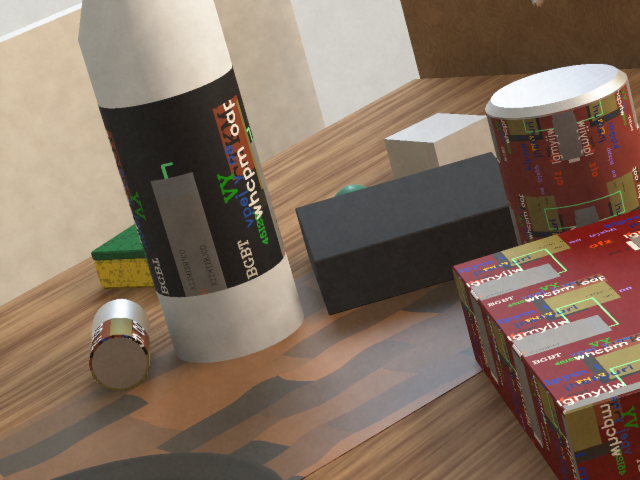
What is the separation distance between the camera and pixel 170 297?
1005mm

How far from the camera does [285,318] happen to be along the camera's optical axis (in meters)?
1.013

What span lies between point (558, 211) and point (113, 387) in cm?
26.4

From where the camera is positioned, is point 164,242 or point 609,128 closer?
point 609,128

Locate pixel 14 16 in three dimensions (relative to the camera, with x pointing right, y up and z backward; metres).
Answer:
(-0.632, 0.462, -3.785)

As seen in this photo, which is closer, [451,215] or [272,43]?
[451,215]

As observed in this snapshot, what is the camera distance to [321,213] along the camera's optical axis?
110.0cm

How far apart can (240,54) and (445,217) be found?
549 mm

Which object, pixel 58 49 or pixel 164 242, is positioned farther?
pixel 58 49

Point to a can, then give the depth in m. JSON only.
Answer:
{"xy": [566, 148], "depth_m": 0.908}

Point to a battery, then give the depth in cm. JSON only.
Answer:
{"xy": [120, 345], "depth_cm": 99.4}

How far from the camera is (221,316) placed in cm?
99.7

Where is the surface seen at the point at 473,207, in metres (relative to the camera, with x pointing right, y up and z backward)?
(0.087, 0.018, -1.034)

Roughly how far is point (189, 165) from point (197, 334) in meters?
0.098

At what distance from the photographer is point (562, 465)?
2.447ft

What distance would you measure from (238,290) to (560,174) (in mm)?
193

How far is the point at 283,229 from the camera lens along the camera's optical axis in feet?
3.965

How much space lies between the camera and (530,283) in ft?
2.773

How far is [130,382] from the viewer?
3.282 ft
